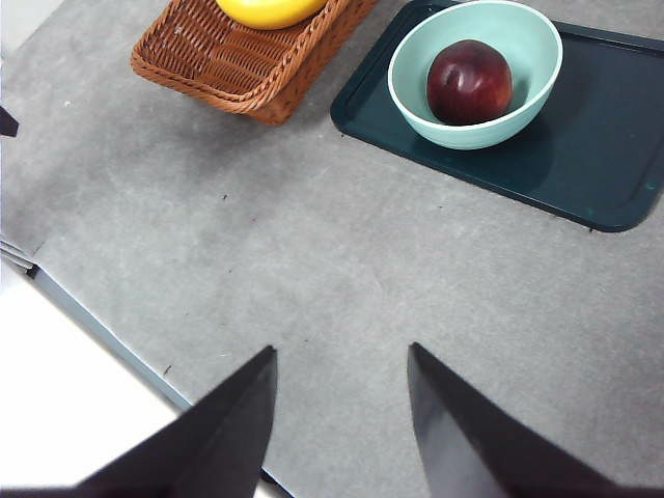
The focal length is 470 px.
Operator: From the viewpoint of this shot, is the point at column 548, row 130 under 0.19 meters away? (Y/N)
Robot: N.
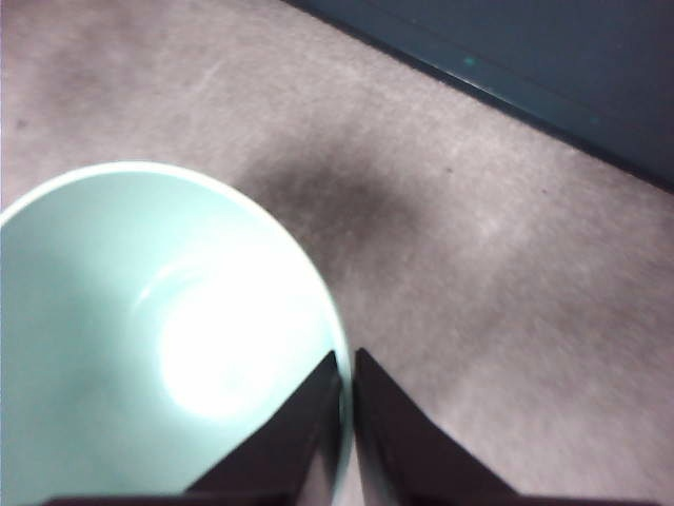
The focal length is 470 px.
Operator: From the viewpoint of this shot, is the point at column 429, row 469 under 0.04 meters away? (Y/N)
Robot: N.
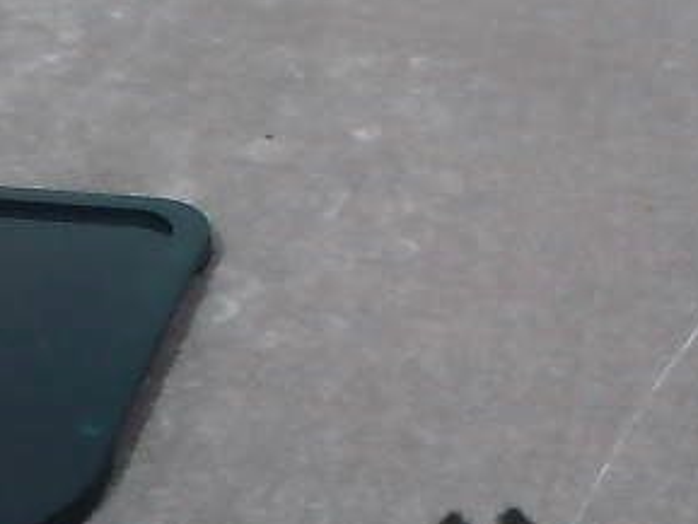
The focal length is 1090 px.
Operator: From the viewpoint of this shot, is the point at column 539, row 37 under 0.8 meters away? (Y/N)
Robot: Y.
